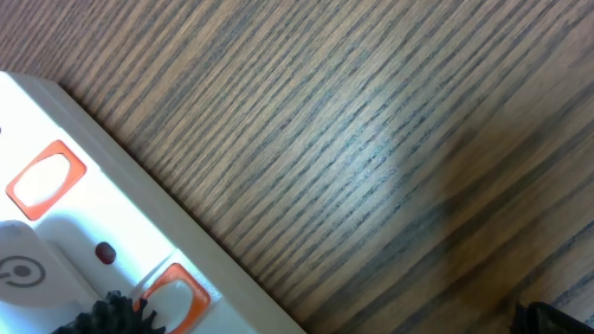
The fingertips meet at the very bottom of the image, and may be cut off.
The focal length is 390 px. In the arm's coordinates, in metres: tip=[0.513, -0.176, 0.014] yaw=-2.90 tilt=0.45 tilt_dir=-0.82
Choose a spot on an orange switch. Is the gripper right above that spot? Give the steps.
Orange switch: pixel (174, 306)
Spot straight below the gripper: (353, 293)
Error right in the picture ≈ -0.047 m
Error up in the picture ≈ -0.001 m
Picture right, in the arm's axes = (cos(yaw), sin(yaw)) = (cos(-2.90), sin(-2.90)) = (-0.971, -0.239)
Picture up, in the arm's axes = (-sin(yaw), cos(yaw)) = (0.239, -0.971)
Move = error right × picture right + error up × picture up = -0.047 × (-0.971, -0.239) + (-0.001) × (0.239, -0.971) = (0.045, 0.012) m
New position = tip + move = (0.513, -0.176) + (0.045, 0.012) = (0.558, -0.164) m
Distance to move = √(0.045² + 0.012²) = 0.047 m
Lined up (within 0.02 m)? 0.047 ≥ 0.02, so no
